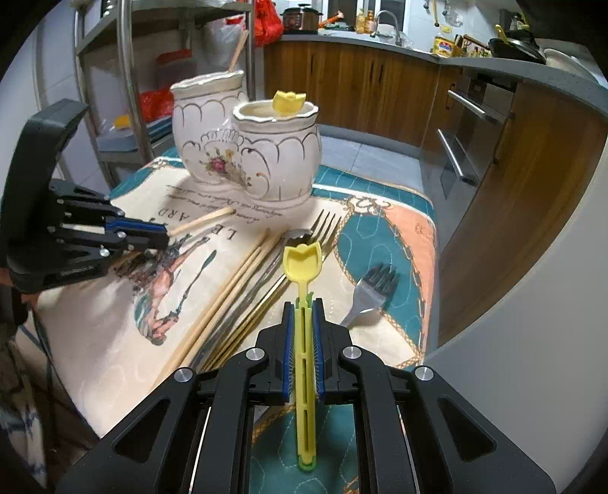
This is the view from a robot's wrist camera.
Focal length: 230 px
> is the camera less than 100 cm away from the point at x=467, y=211
Yes.
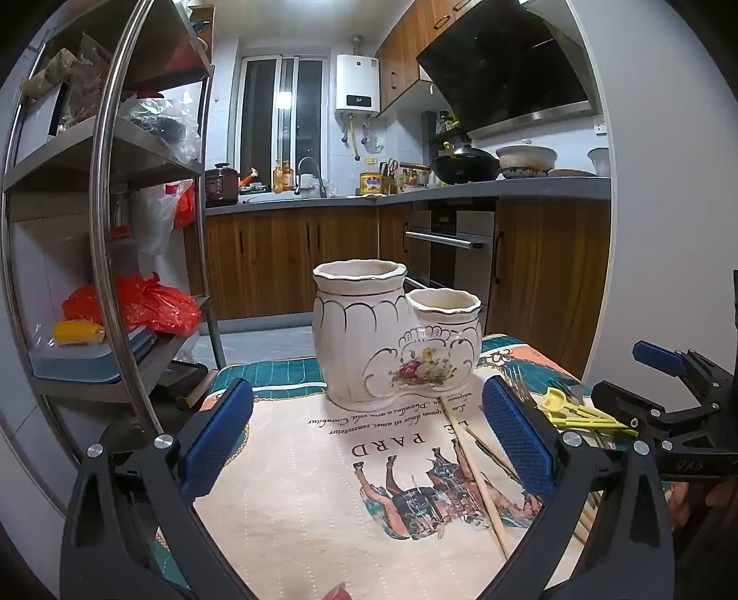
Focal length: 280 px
> is the camera less than 60 cm away from the point at x=536, y=127
No.
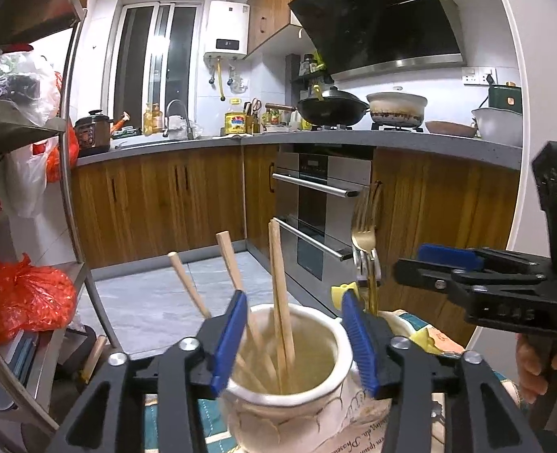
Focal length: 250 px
> is the camera less than 74 cm away from the point at x=290, y=56
No.
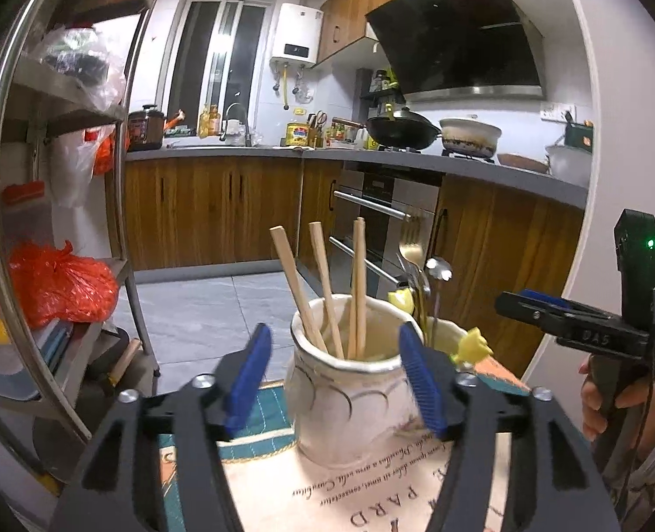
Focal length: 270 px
> is the camera less than 300 cm away from the point at x=228, y=132
Yes.
